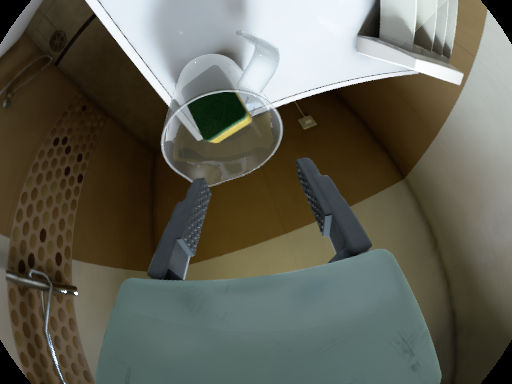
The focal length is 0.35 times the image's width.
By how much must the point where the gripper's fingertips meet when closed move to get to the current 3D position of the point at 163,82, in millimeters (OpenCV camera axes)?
(-133, -148, 69)

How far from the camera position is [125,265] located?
26.81 inches

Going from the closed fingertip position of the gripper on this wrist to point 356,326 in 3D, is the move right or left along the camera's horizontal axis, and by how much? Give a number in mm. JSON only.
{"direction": "right", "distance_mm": 24}

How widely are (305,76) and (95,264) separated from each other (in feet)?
3.250

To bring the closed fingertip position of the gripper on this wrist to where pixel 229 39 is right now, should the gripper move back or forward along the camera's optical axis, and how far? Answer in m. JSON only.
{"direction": "forward", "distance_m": 0.044}

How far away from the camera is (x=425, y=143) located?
431mm

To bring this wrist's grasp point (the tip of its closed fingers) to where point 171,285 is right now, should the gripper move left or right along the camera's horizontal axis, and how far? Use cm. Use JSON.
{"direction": "left", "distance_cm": 2.0}

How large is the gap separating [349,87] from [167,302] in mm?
1108

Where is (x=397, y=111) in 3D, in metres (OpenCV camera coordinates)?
(0.583, -0.332, 0.517)

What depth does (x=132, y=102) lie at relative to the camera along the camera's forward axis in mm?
867

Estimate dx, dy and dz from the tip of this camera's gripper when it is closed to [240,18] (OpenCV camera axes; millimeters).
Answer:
(-17, -214, 19)

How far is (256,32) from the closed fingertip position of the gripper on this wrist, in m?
0.212

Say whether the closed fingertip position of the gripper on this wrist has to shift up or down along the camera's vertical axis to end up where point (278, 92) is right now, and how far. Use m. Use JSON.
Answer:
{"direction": "up", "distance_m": 0.163}

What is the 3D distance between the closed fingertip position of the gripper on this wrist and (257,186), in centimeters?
75.2

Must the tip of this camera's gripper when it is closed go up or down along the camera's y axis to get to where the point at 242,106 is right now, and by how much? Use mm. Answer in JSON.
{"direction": "up", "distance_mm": 88}

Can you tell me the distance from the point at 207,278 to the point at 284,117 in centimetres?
99.8

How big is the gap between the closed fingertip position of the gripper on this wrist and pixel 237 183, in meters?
0.802

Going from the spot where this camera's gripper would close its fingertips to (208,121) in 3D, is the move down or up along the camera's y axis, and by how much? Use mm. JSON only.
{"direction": "up", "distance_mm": 75}

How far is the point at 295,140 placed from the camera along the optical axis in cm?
92.4

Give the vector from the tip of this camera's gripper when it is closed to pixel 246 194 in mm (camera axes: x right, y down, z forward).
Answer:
(-44, 26, 754)
